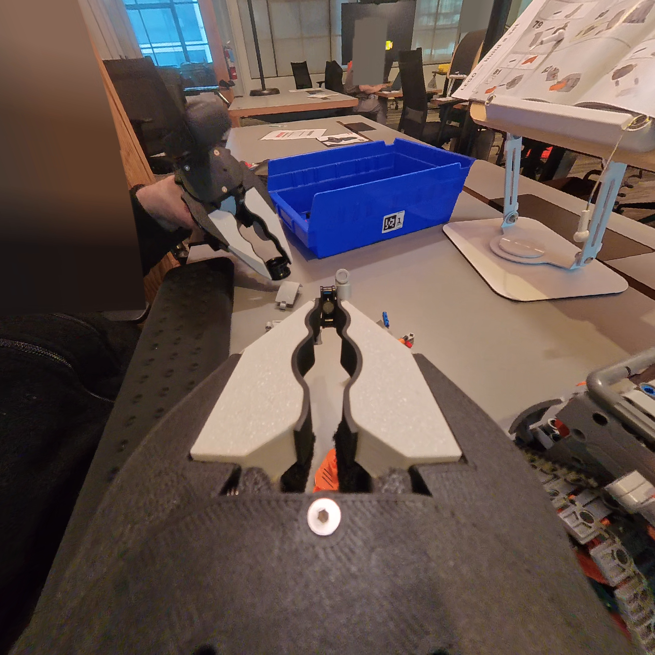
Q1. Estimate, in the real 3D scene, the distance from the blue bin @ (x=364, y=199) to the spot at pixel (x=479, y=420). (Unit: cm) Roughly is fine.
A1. 38

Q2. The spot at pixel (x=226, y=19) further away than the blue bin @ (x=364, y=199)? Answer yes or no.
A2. yes

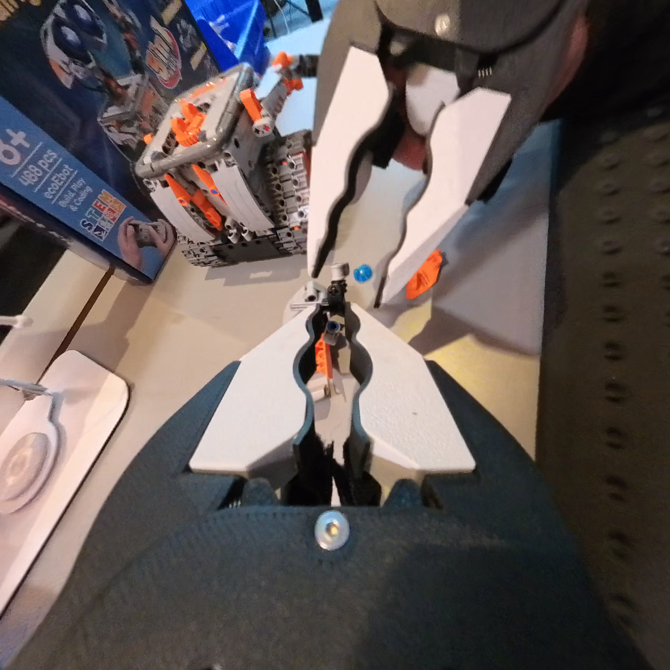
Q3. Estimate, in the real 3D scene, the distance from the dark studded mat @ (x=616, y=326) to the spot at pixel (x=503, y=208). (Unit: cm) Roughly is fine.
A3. 12

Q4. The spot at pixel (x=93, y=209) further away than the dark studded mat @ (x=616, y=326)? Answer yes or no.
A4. yes

